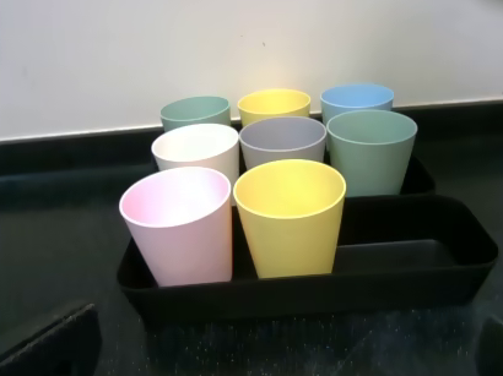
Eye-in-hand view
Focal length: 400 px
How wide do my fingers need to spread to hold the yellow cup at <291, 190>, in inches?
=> roughly 2.5 in
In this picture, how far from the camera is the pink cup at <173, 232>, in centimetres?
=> The depth is 24.3 cm.
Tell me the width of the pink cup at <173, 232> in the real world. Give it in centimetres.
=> 6.5 cm wide.
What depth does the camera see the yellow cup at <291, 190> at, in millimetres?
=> The yellow cup at <291, 190> sits about 296 mm away.
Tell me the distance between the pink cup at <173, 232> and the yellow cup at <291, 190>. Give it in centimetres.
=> Looks like 9.6 cm.
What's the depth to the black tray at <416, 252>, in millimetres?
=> Roughly 328 mm from the viewpoint.
